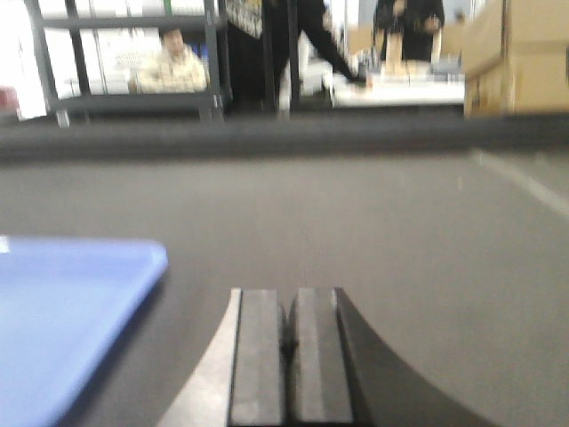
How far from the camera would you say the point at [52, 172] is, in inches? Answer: 36.0 in.
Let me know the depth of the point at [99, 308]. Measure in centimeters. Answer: 44.6 cm.
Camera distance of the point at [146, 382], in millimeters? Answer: 340 mm.
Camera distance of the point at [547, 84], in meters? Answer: 0.883 m.
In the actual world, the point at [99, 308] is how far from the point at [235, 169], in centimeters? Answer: 48.7 cm.
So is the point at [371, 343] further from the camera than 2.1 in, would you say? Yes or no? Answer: Yes.
